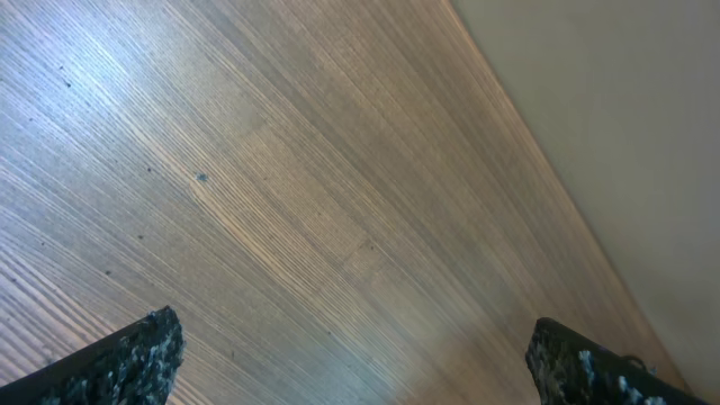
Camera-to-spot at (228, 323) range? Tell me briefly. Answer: 0.347 metres or so.
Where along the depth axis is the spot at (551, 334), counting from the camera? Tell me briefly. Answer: Maybe 0.086 metres.
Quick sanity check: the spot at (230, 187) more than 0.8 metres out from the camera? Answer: Nope.
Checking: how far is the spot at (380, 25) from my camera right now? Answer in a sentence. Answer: The camera is 0.415 metres from the spot at (380, 25).
